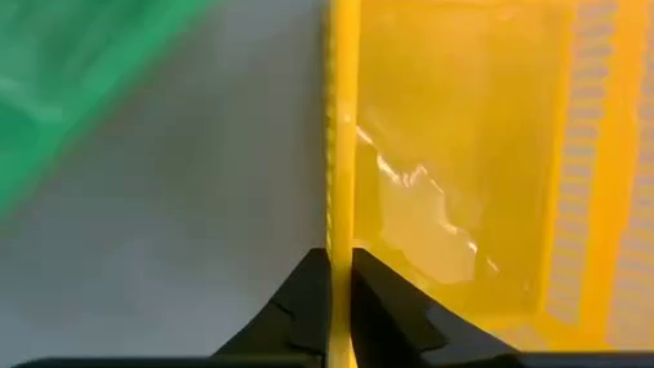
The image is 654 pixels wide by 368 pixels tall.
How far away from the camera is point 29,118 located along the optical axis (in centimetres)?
13.1

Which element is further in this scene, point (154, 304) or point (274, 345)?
point (154, 304)

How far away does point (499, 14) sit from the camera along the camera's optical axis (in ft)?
0.53

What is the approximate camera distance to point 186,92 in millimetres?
141

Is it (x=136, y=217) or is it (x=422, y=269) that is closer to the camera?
(x=136, y=217)

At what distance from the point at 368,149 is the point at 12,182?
12.1 centimetres

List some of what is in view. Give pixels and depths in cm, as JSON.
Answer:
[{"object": "yellow basket", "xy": [503, 164], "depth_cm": 17.0}, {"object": "green basket", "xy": [14, 88], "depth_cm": 12.9}]

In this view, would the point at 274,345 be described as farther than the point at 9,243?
No

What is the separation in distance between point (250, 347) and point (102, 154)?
10.7cm

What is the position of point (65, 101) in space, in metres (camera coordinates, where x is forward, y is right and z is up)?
(0.133, -0.085, 0.027)

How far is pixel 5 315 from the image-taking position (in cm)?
13.6

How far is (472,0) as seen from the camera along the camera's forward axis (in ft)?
0.52

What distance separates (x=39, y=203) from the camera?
5.31 inches

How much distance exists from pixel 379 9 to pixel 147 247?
117mm

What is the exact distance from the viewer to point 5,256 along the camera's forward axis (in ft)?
0.44

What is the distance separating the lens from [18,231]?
134mm

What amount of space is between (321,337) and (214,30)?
4.47 inches

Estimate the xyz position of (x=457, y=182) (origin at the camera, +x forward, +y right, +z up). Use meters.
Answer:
(0.167, 0.051, 0.000)
